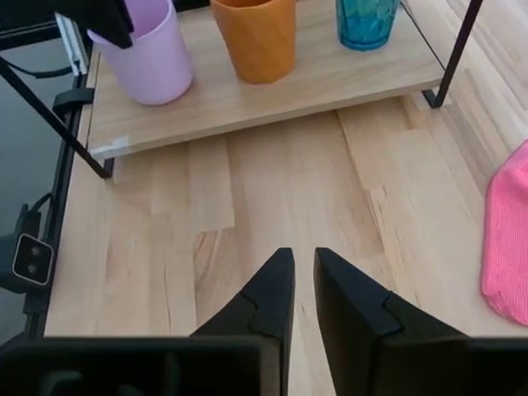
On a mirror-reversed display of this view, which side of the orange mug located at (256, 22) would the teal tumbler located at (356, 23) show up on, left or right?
left
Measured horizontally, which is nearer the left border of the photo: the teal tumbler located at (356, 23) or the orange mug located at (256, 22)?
the orange mug
